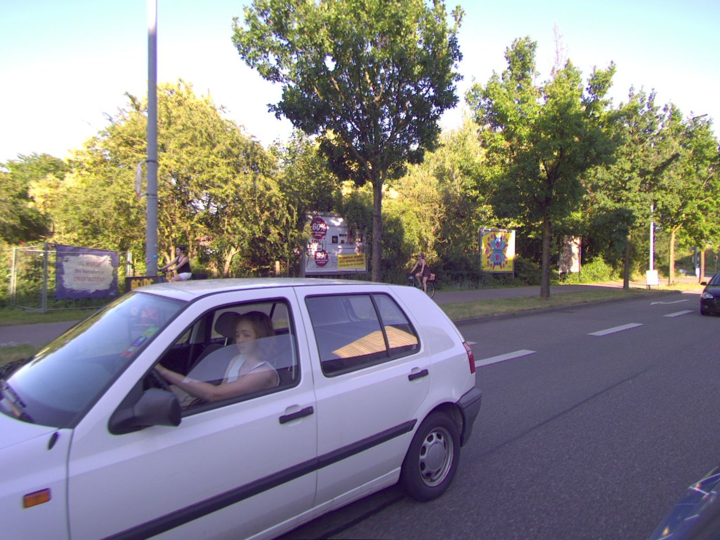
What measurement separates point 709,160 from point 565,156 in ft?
61.6

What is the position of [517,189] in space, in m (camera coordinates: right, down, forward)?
(6.03, -2.97, 17.31)

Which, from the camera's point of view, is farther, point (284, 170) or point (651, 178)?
point (651, 178)

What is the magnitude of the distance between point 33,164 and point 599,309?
27424mm

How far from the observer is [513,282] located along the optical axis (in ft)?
86.3

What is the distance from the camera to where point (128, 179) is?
1475cm

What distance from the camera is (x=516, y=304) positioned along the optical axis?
14.7 metres

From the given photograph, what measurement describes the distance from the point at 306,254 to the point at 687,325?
13.9 metres

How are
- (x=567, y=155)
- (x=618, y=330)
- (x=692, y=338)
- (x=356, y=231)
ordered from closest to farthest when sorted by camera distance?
(x=692, y=338) < (x=618, y=330) < (x=567, y=155) < (x=356, y=231)

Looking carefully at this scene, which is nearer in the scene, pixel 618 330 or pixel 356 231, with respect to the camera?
pixel 618 330

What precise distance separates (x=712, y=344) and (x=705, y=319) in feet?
15.0

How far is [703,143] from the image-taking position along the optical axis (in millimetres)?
28916

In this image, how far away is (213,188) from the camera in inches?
553

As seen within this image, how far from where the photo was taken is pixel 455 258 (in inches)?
1050

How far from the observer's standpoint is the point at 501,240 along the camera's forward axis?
29811 mm

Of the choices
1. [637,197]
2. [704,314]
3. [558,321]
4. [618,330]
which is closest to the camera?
[618,330]

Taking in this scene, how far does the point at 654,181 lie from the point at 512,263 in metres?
9.15

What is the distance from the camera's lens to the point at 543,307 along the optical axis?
1468 cm

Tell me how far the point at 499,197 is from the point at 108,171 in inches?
562

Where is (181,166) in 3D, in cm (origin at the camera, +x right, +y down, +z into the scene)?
(-544, -304, 1338)

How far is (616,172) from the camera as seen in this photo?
985 inches

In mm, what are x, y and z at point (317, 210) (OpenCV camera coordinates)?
(-1982, -2622, 20438)

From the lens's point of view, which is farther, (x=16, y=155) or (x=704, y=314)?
(x=16, y=155)
